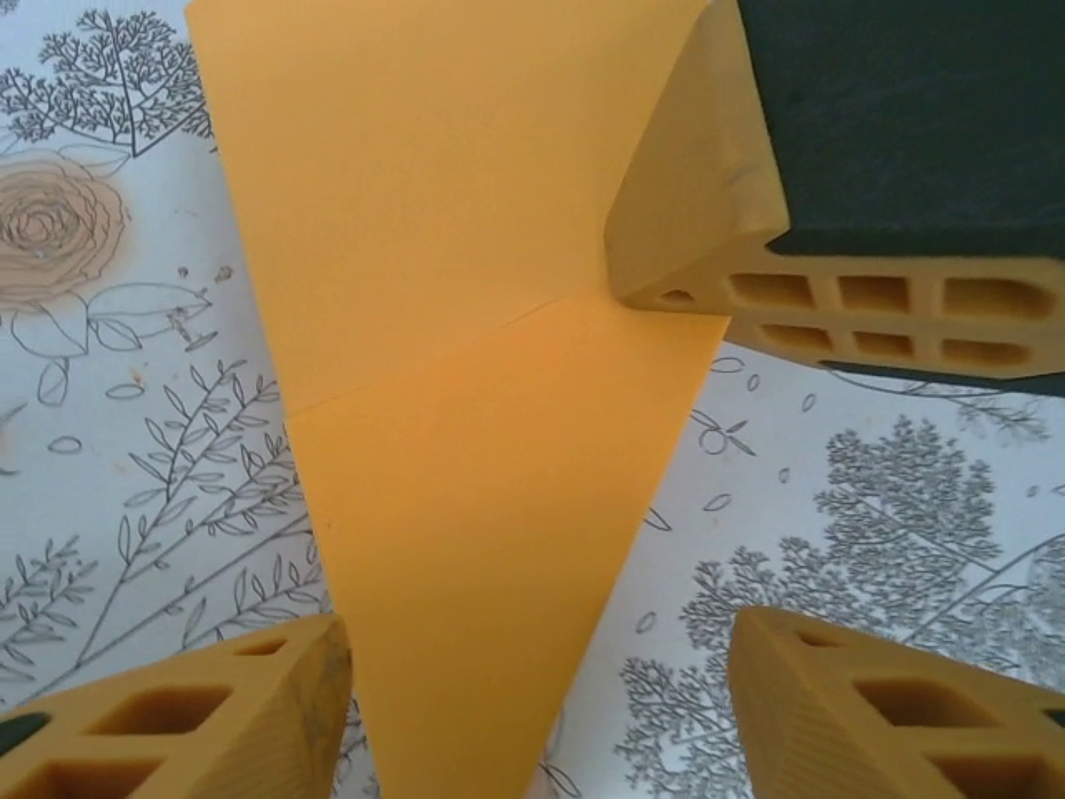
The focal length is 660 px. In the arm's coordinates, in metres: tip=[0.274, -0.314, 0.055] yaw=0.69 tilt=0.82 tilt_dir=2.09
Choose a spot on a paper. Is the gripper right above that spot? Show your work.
Paper: pixel (485, 550)
Where the gripper would land: (528, 644)
Offset right in the picture ≈ -0.006 m
Offset up in the picture ≈ 0.014 m
Picture right, in the arm's axes = (cos(yaw), sin(yaw)) = (cos(0.69), sin(0.69)) = (0.771, 0.637)
Picture up, in the arm's axes = (-sin(yaw), cos(yaw)) = (-0.637, 0.771)
Move = offset right × picture right + offset up × picture up = -0.006 × (0.771, 0.637) + 0.014 × (-0.637, 0.771) = (-0.014, 0.007) m
Goal = tip + move = (0.274, -0.314) + (-0.014, 0.007) = (0.260, -0.307) m
Distance to move = √((-0.014)² + 0.007²) = 0.016 m
Lined up (within 0.02 m)? 0.016 < 0.02, so yes
